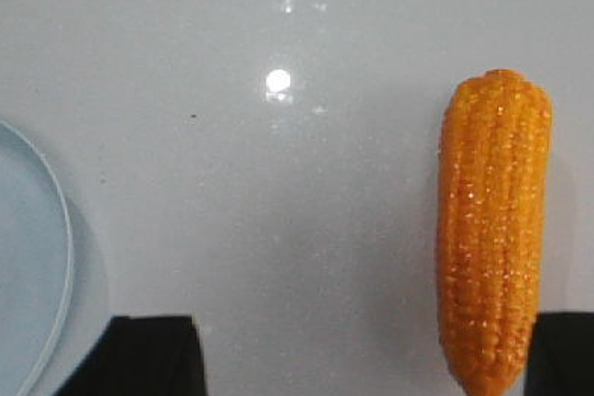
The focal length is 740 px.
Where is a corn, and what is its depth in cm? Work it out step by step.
Location: (495, 142)
Edge pixels: (438, 234), (541, 241)
Span in pixels = √((541 - 438)² + (241 - 234)²) = 103 px
True span ≈ 4.0 cm
Depth = focal length × true span / span in pixels = 740 × 4.0 / 103 = 28.7 cm
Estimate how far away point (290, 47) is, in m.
0.385
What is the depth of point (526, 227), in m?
0.290
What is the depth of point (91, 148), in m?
0.377
